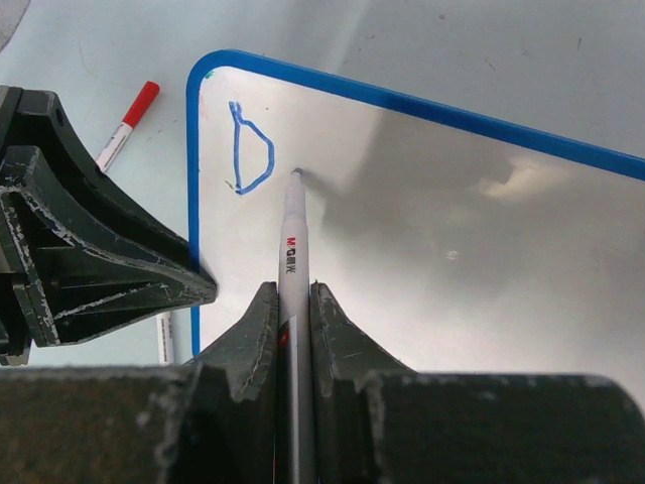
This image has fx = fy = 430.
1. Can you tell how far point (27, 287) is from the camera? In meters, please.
0.169 meters
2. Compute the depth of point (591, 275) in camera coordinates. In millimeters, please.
174 millimeters
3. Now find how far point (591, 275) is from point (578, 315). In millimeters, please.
22 millimeters
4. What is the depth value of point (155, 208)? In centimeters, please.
34.3 centimeters
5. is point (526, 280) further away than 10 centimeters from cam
Yes
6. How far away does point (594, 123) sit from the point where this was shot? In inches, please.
13.0 inches
